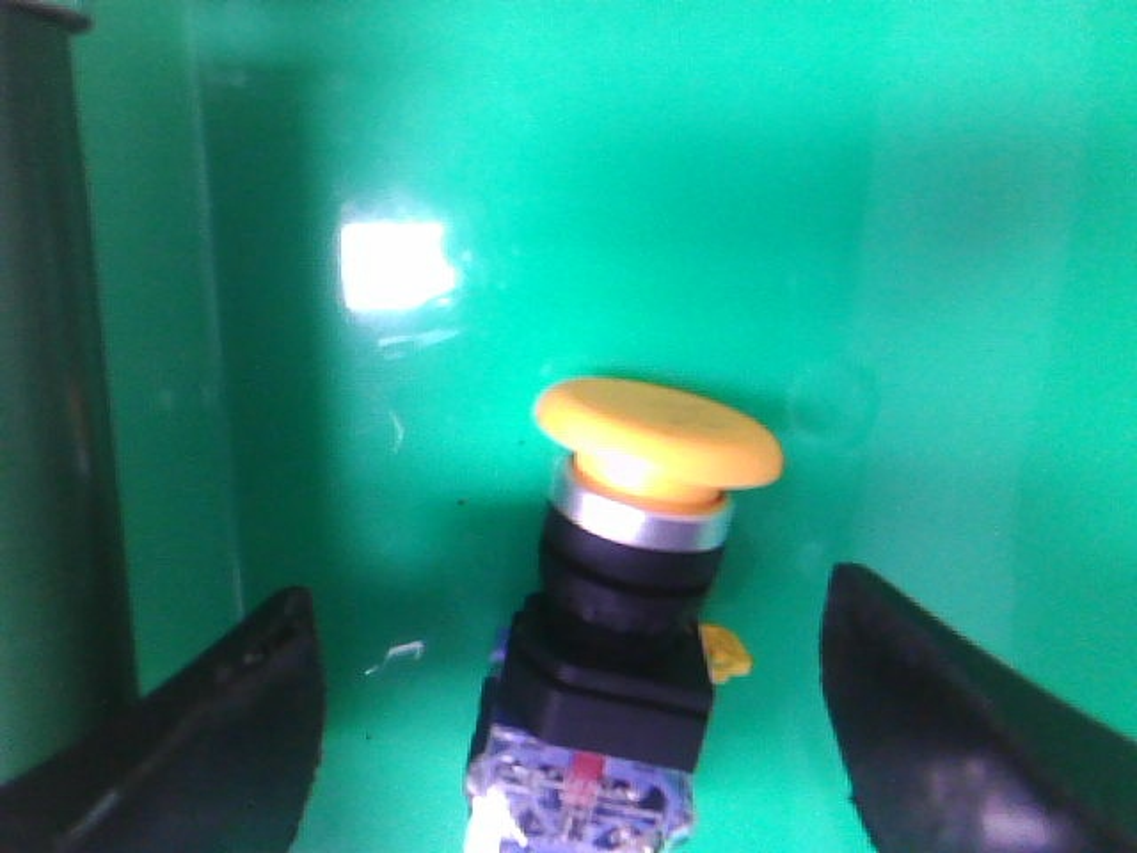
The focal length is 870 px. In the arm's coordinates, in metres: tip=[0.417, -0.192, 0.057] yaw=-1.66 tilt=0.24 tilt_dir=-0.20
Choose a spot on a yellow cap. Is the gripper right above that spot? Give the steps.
Yellow cap: at (652, 445)
Where the gripper would land: (580, 642)
Offset right in the image ≈ 0.011 m
Offset up in the image ≈ 0.026 m
Image right, in the arm's axes = (cos(yaw), sin(yaw)) = (cos(-1.66), sin(-1.66)) = (-0.089, -0.996)
Image up, in the arm's axes = (-sin(yaw), cos(yaw)) = (0.996, -0.089)
Move = offset right × image right + offset up × image up = 0.011 × (-0.089, -0.996) + 0.026 × (0.996, -0.089) = (0.025, -0.013) m
Target = tip + move = (0.417, -0.192) + (0.025, -0.013) = (0.442, -0.205) m
Length of the move = √(0.025² + (-0.013)²) = 0.028 m
Lined up (within 0.02 m)? 0.028 ≥ 0.02, so no
